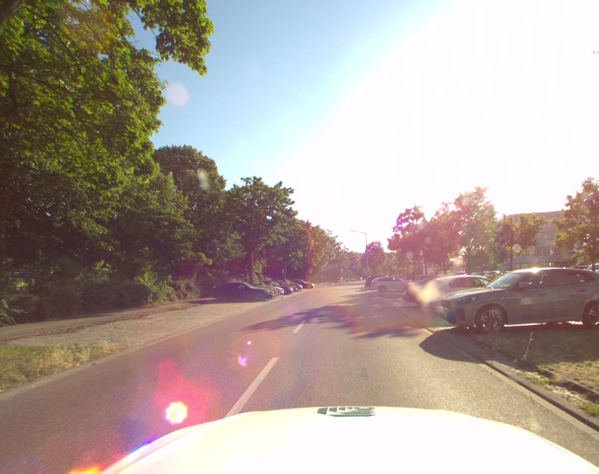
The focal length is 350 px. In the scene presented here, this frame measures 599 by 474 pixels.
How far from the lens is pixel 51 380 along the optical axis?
6.42m

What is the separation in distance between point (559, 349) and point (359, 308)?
36.5 ft

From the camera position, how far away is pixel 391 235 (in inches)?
1002

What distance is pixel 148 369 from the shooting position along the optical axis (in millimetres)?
6594

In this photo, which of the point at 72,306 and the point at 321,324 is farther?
the point at 72,306

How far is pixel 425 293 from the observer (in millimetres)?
13333

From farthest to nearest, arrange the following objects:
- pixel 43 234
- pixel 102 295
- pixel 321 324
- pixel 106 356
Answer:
pixel 43 234 > pixel 102 295 > pixel 321 324 > pixel 106 356

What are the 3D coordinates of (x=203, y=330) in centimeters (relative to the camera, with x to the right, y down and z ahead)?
(-305, 304, 1164)

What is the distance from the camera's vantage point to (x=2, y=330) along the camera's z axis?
511 inches

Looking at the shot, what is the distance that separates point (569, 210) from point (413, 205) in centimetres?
966

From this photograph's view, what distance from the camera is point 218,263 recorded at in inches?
1514

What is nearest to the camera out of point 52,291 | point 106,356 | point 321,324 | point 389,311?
point 106,356

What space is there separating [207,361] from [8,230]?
1831 centimetres

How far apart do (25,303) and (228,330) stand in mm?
9041

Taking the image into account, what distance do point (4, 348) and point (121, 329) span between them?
13.8ft

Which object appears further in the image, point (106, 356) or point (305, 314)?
point (305, 314)

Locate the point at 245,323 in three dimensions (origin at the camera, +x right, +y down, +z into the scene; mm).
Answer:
(-1975, 3213, 13261)

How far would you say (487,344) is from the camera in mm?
6568

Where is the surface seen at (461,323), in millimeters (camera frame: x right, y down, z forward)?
(4023, 2110, 8100)

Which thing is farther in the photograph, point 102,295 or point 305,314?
point 102,295

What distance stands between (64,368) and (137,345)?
2.32 meters

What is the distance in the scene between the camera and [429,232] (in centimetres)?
2337

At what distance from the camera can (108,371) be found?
22.0 ft
